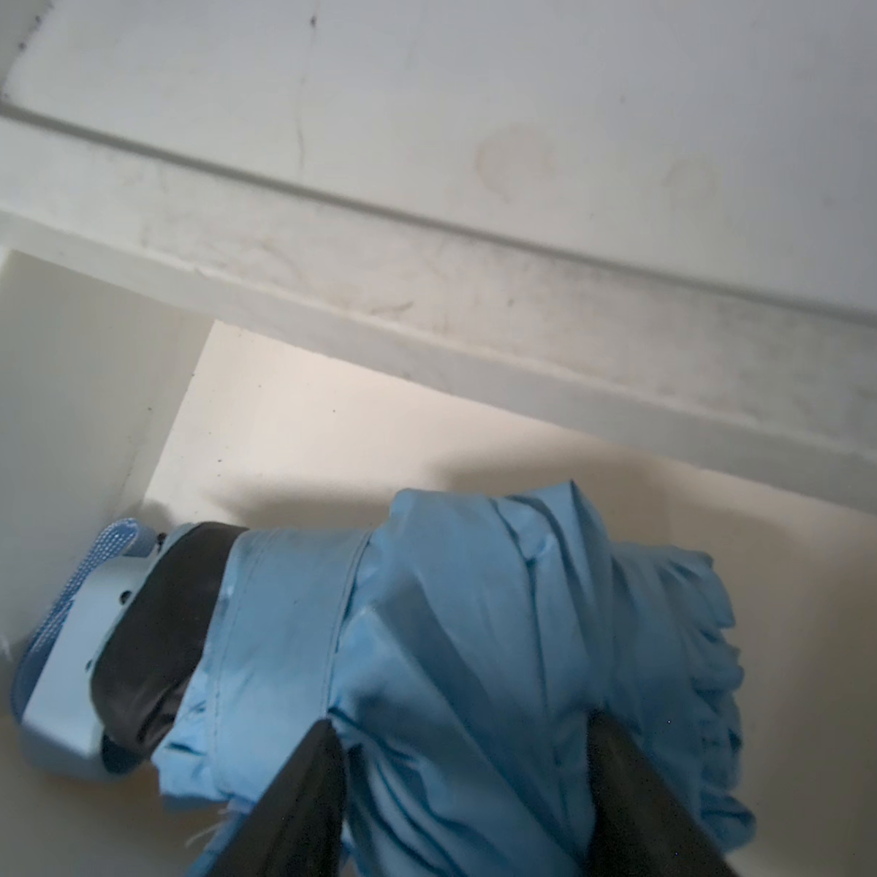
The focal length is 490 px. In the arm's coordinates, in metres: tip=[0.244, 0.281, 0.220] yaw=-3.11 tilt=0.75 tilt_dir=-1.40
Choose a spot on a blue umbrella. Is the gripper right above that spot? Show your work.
Blue umbrella: pixel (462, 644)
Spot straight below the gripper: (451, 737)
Gap right in the image ≈ 0.004 m
Gap up in the image ≈ 0.017 m
Image right, in the arm's axes = (cos(yaw), sin(yaw)) = (cos(-3.11), sin(-3.11)) = (-1.000, -0.032)
Image up, in the arm's axes = (-sin(yaw), cos(yaw)) = (0.032, -1.000)
Move = gap right × image right + gap up × image up = 0.004 × (-1.000, -0.032) + 0.017 × (0.032, -1.000) = (-0.003, -0.017) m
Target = tip + move = (0.244, 0.281) + (-0.003, -0.017) = (0.241, 0.264) m
Length of the move = √((-0.003)² + (-0.017)²) = 0.017 m
Lined up (within 0.02 m)? 0.017 < 0.02, so yes
